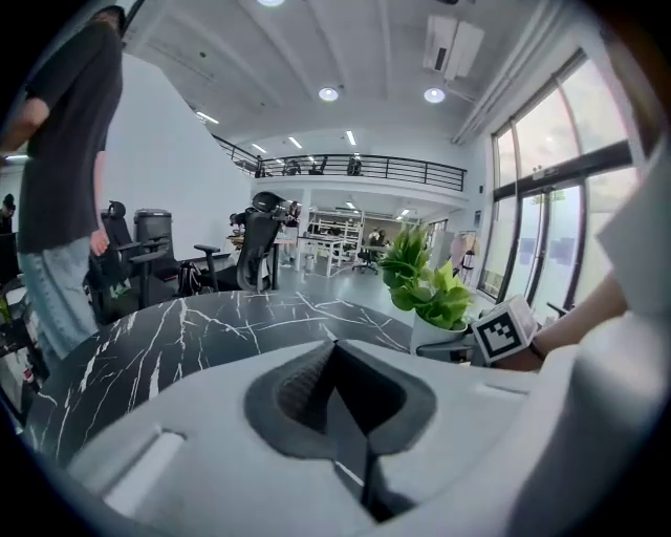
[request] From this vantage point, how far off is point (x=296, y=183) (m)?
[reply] 5.149m.
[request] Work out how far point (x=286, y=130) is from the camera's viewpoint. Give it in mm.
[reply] 4888mm.
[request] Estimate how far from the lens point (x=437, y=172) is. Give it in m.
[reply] 4.083m.
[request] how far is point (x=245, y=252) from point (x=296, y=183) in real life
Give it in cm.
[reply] 498.4cm.
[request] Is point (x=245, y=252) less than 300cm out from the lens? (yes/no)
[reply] Yes.
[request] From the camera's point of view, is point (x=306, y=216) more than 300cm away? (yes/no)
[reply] Yes.
